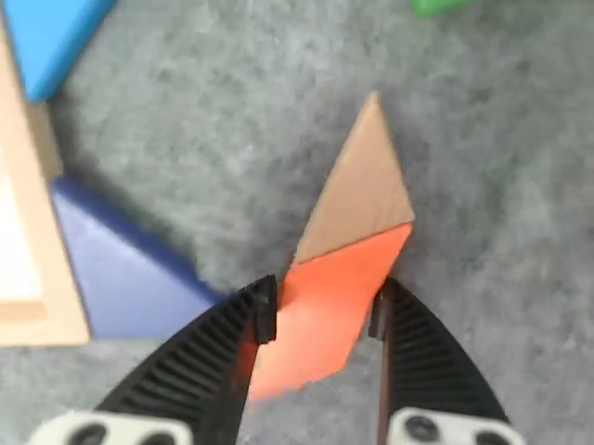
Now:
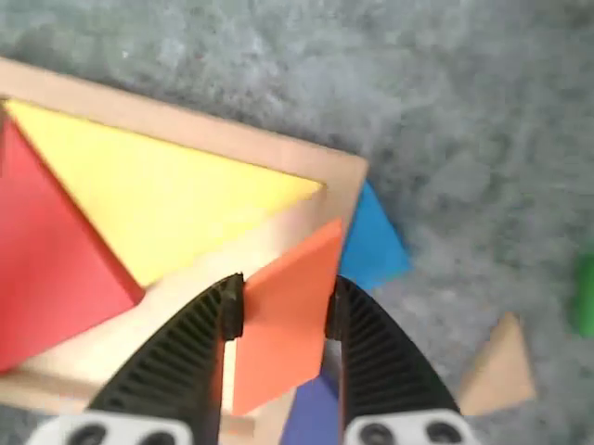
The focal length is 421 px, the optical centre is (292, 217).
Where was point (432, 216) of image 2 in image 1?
out of view
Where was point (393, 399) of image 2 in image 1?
on the gripper
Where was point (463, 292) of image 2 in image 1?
[231, 15]
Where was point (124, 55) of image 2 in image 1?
out of view
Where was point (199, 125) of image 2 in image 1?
out of view
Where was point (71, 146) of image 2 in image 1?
out of view
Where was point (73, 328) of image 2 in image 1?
out of view
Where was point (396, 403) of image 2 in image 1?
on the gripper
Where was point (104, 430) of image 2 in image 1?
on the gripper
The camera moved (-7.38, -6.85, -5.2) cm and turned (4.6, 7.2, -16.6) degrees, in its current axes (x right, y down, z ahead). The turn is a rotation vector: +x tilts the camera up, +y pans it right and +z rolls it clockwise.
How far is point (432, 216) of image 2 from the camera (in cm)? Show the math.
Match in image 1: out of view, so can't triangulate
Depth ≈ 14.1 cm
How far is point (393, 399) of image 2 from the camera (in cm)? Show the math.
Match in image 1: it moves with the camera, so can't triangulate
Depth ≈ 8.1 cm
